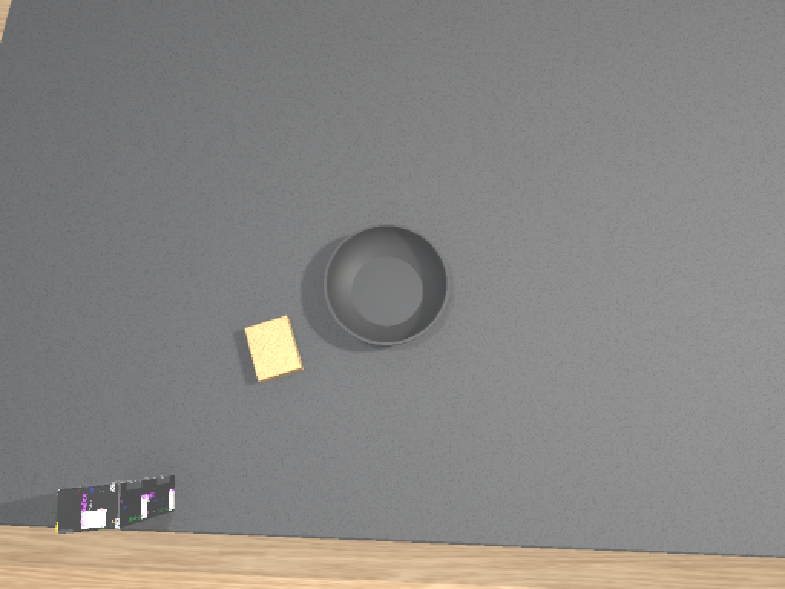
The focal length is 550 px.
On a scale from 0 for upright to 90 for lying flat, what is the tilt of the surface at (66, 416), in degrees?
Around 90 degrees.
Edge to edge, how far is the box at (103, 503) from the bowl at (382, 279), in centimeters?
Around 19.3 cm.
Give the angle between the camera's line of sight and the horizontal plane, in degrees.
Around 75 degrees.
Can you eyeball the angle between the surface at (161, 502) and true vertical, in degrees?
Around 0 degrees.
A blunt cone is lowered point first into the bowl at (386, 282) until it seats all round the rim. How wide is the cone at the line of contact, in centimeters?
Around 10.9 cm.
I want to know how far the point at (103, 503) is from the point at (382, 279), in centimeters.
Around 28.8 cm.
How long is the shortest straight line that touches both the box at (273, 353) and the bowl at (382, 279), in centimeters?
Around 4.0 cm.
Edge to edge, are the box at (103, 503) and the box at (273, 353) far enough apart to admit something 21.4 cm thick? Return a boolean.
False
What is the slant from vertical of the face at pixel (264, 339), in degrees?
Around 90 degrees.
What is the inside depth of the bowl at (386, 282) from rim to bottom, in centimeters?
Around 2.8 cm.
